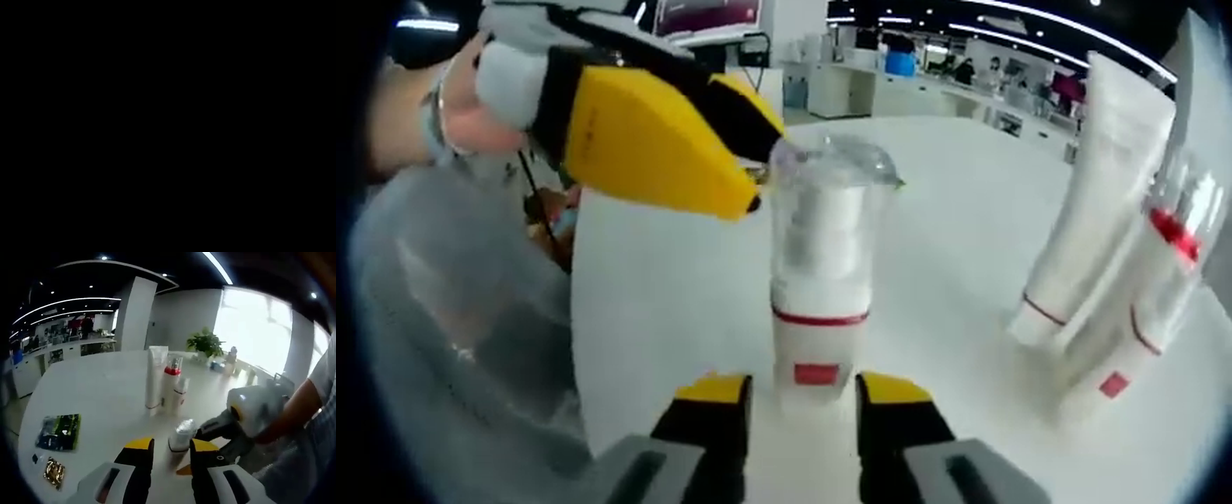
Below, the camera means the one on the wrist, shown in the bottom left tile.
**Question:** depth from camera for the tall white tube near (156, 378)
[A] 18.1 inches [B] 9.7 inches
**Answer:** [B] 9.7 inches

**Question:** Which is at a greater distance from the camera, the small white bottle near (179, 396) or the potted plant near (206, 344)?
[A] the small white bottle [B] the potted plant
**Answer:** [B] the potted plant

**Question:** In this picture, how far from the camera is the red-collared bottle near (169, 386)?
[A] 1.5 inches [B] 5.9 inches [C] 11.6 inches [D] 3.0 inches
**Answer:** [C] 11.6 inches

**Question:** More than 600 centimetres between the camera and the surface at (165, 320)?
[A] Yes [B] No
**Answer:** [B] No

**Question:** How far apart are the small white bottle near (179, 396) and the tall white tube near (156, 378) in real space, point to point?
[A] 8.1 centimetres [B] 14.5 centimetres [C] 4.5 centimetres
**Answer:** [A] 8.1 centimetres

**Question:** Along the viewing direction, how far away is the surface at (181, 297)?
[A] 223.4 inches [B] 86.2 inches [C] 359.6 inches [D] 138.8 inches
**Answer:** [B] 86.2 inches

